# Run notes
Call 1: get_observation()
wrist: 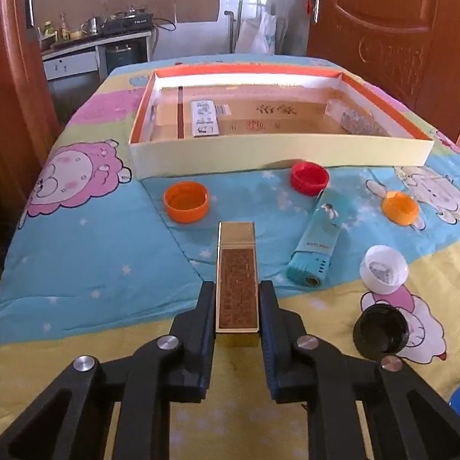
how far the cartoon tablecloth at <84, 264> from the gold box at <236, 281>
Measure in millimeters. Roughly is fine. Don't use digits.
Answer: Ninety-nine millimetres
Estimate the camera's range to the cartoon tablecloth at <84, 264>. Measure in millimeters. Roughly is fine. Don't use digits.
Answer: One hundred forty-eight millimetres
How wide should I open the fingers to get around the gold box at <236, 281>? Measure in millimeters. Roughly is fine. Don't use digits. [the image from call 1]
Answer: Eighteen millimetres
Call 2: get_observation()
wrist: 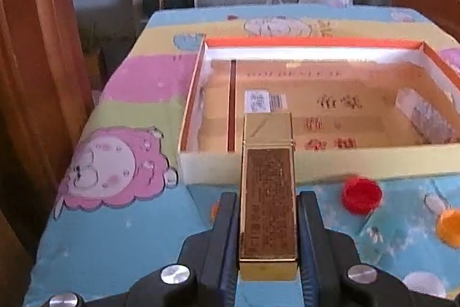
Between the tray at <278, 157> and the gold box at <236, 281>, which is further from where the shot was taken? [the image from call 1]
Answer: The tray
